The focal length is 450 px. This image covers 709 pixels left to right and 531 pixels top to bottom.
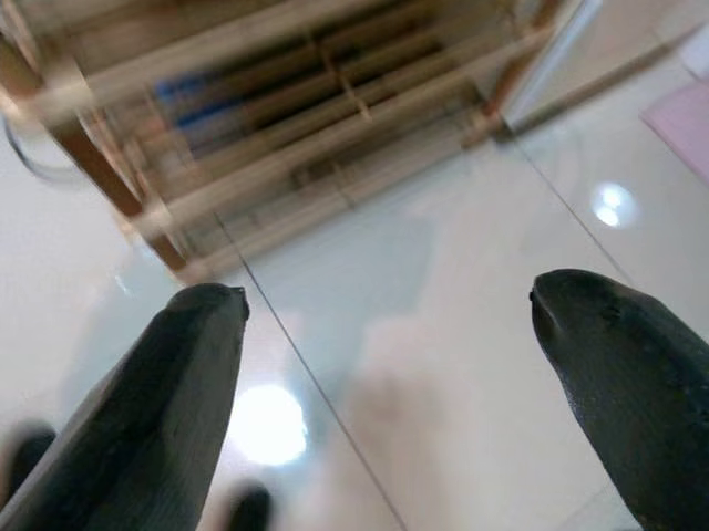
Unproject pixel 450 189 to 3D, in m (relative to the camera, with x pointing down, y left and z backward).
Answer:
(-0.131, -0.181, -0.819)

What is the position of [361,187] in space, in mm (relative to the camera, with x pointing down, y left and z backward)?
(-131, -16, -796)

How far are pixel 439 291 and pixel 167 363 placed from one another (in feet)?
2.36

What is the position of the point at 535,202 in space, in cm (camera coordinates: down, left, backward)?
(-10.7, -34.2, -82.2)

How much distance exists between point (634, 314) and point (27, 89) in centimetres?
33.7

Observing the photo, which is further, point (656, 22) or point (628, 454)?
point (656, 22)

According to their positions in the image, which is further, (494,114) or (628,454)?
(494,114)

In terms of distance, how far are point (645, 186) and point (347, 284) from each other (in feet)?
2.02

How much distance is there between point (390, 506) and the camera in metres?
0.66

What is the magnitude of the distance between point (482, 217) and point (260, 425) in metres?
0.52

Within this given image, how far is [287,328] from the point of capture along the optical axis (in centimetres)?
71.0

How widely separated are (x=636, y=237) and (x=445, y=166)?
1.260ft

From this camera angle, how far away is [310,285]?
73.5cm

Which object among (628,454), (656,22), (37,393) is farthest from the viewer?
(656,22)

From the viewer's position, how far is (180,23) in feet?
1.00

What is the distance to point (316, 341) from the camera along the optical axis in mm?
709

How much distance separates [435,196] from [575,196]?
0.27 m

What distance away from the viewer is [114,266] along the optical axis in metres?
0.70

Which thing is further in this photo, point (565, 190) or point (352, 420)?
point (565, 190)

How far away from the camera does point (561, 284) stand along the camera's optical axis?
0.09 meters

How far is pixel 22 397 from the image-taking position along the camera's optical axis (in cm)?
64.4

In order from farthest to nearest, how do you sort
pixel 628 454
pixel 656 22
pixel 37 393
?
pixel 656 22, pixel 37 393, pixel 628 454

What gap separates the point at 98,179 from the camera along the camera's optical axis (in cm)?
41.6
